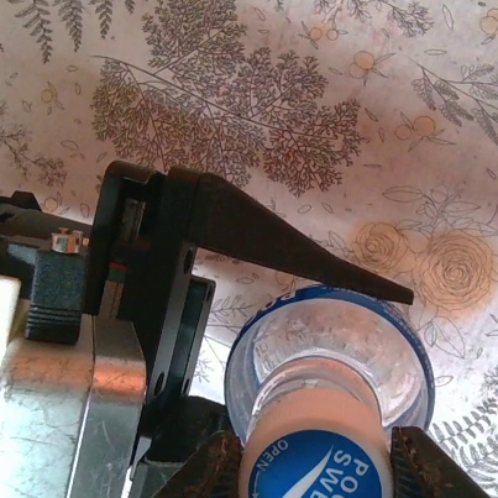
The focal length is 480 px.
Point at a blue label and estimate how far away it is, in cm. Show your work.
Location: (314, 486)
Edge pixels: (249, 493), (381, 493)
Size in the image = 381 - 249 = 132 px
True size ≈ 2.4 cm
Depth = focal length · true size / size in the image = 480 · 2.4 / 132 = 8.7 cm
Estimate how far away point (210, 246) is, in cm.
14.3
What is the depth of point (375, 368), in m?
0.136
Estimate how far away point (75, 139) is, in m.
0.274
